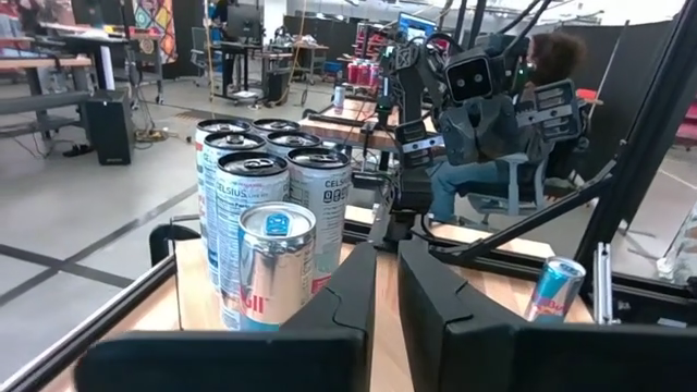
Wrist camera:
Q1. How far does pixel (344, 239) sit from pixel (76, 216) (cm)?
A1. My estimate is 250.2cm.

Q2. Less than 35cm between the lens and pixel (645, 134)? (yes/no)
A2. No.

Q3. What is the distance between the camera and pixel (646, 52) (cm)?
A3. Pixel (646, 52) sits about 330.2cm away.

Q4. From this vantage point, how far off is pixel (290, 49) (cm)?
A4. It's about 529.9cm away.

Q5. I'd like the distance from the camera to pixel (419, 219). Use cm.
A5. The depth is 78.1cm.

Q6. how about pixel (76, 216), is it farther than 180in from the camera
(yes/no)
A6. No.

